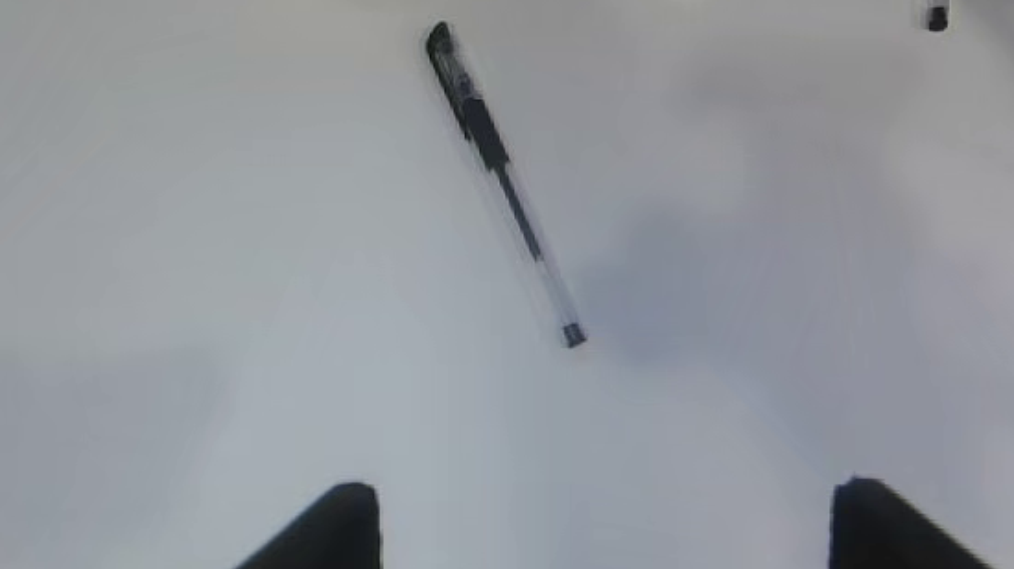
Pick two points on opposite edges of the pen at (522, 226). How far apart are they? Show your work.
Physical size ~ 15.0 cm
Endpoints: (433, 27), (575, 345)
Size in pixels = sqrt((575 - 433)**2 + (345 - 27)**2) = 348 px
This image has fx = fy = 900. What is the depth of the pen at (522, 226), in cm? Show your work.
Depth = focal length * physical size / size in pixels = 900 * 15.0 / 348 = 38.8 cm
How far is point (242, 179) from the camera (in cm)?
36.8
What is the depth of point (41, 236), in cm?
35.1
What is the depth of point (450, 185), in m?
0.380
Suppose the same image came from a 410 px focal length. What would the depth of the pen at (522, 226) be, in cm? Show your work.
Depth = focal length * physical size / size in pixels = 410 * 15.0 / 348 = 17.7 cm
